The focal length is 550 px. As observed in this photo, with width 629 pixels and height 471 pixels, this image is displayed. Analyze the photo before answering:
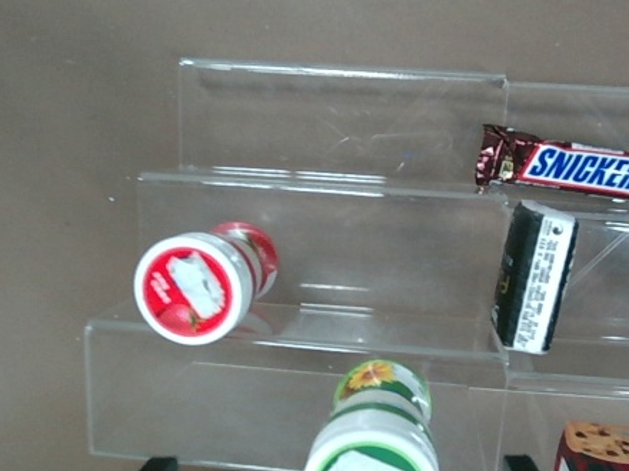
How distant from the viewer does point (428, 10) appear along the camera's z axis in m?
0.402

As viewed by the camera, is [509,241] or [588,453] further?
[509,241]

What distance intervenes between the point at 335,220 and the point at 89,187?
199 millimetres

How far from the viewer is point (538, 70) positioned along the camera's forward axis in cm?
39.2

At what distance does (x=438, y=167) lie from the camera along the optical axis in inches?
16.25

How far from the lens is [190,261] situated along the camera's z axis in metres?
0.274

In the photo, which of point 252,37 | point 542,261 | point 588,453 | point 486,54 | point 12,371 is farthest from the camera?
point 12,371

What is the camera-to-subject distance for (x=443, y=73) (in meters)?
0.404

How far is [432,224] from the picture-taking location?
0.417 metres

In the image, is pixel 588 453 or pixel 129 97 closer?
pixel 588 453

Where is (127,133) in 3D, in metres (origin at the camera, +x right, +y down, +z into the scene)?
(-0.143, -0.079, 0.452)

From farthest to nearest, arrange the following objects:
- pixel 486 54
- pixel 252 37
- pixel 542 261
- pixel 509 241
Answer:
pixel 252 37 → pixel 486 54 → pixel 509 241 → pixel 542 261

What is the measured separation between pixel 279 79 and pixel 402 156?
10.9 centimetres

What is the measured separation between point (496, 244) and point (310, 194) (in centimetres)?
14.8

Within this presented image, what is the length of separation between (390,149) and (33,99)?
0.282 metres

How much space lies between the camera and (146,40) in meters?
0.441

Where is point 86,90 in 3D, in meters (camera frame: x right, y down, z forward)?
(-0.174, -0.111, 0.454)

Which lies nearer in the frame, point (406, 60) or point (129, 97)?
point (406, 60)

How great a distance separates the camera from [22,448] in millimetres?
506

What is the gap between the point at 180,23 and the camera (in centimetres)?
43.5

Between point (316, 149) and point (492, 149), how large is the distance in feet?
0.435

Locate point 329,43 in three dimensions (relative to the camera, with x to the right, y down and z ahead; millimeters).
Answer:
(12, -141, 417)

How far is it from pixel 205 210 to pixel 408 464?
0.292 meters
